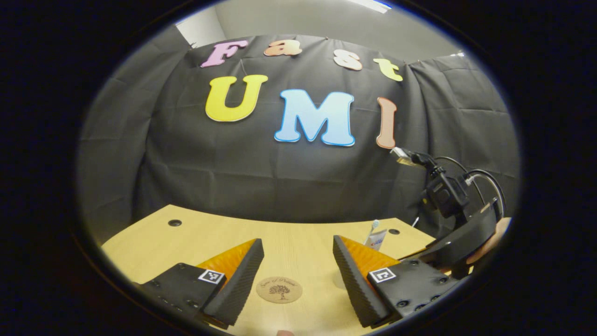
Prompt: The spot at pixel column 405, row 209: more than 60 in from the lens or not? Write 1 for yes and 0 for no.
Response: 0

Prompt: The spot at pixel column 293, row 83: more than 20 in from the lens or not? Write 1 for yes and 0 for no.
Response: 1

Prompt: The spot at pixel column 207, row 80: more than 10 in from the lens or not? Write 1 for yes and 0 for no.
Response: 1

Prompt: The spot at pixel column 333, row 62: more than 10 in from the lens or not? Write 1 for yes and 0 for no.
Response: 1

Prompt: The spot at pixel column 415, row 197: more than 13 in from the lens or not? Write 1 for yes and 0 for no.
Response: 1

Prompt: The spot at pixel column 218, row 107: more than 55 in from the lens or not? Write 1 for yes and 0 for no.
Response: 0

